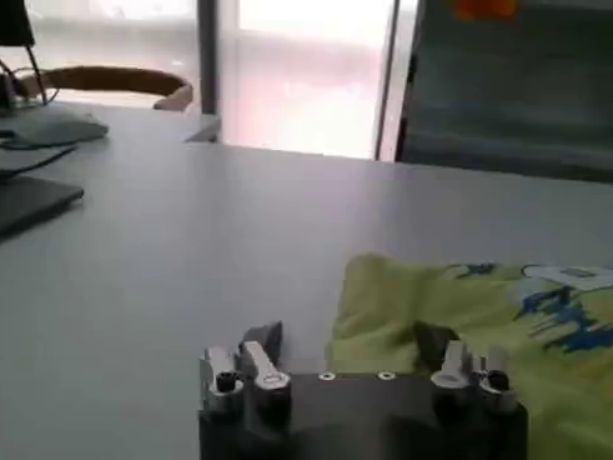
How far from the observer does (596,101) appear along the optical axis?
1330 millimetres

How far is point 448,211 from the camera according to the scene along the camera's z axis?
417mm

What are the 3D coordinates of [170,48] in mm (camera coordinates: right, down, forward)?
(-543, -726, 1673)

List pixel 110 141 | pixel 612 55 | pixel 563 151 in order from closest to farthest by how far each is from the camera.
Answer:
pixel 110 141, pixel 563 151, pixel 612 55

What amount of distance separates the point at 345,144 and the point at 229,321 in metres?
1.528

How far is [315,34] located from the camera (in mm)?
1551

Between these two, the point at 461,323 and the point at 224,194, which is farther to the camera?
the point at 224,194

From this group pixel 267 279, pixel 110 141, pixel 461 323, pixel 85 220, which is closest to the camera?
pixel 461 323

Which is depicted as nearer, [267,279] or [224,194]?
[267,279]

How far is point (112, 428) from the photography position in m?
0.170

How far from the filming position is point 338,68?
1.583m

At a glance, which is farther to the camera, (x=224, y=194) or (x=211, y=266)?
(x=224, y=194)

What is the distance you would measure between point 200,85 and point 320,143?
541mm

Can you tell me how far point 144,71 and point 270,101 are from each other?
49.9cm

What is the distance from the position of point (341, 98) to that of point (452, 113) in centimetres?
45.8

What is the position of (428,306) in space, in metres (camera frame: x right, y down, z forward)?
(0.076, 0.047, 0.250)

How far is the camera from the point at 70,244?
307mm

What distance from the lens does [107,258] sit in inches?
11.56

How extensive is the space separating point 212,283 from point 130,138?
15.76 inches

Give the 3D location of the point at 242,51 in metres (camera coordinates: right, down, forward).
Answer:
(-0.247, -0.695, 1.625)

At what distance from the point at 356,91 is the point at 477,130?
0.591 meters

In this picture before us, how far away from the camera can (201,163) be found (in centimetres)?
50.9

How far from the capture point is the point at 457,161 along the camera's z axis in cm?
137.7
